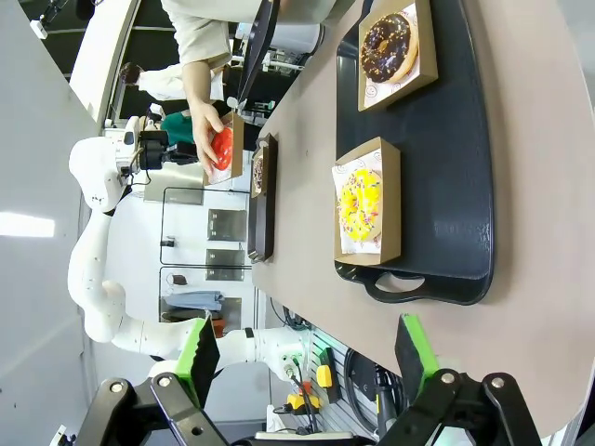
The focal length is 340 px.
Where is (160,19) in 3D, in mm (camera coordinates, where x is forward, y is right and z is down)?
(3964, -2080, -3105)

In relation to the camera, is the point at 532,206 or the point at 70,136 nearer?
the point at 532,206

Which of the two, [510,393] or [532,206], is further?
[532,206]

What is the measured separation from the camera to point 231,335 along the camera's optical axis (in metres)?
1.042

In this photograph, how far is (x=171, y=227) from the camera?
4223 mm

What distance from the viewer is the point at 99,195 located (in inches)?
27.70

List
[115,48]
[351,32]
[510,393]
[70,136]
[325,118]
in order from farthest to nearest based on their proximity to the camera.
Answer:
[115,48], [70,136], [325,118], [351,32], [510,393]

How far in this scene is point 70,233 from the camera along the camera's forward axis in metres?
3.291

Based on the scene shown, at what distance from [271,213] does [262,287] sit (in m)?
0.250

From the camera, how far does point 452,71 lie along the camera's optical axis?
0.293 meters

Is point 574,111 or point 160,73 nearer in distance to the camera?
point 574,111

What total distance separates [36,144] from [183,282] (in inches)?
101.23

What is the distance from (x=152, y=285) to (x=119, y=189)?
3.800m

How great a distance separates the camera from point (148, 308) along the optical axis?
13.357 feet

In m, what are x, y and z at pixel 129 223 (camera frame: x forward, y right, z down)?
(4.070, -2.280, -0.095)

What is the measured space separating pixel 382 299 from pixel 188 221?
4248 millimetres

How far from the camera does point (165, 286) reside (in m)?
4.160

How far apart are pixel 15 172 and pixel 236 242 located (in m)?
2.916

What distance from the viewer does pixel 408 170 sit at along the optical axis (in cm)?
36.6

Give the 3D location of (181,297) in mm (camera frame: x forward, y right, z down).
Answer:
(4196, -1585, 885)

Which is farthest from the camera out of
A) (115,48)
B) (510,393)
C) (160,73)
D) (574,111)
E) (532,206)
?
(115,48)

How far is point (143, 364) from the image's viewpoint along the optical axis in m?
3.928

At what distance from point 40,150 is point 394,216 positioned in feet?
10.665
